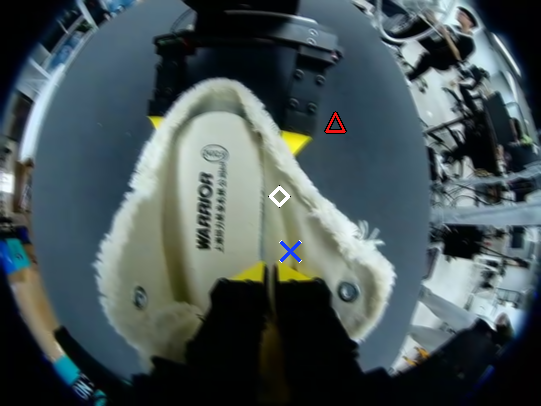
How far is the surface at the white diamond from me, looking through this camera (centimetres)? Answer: 10 centimetres
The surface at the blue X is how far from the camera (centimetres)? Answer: 10 centimetres
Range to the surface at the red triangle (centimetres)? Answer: 15 centimetres
